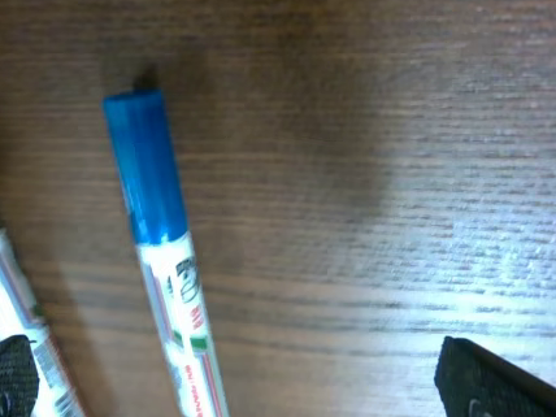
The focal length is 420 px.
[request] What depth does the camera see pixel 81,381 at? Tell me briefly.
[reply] Close to 160 millimeters.
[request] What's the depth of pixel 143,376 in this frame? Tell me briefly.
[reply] Pixel 143,376 sits about 157 millimeters away.
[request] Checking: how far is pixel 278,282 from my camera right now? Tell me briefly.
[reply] Roughly 134 millimeters.
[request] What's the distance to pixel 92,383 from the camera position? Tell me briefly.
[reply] About 160 millimeters from the camera.
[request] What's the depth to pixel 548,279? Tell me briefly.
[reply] About 129 millimeters.
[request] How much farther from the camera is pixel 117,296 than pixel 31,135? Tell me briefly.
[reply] My estimate is 25 millimeters.
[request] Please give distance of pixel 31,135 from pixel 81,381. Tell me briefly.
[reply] Close to 100 millimeters.
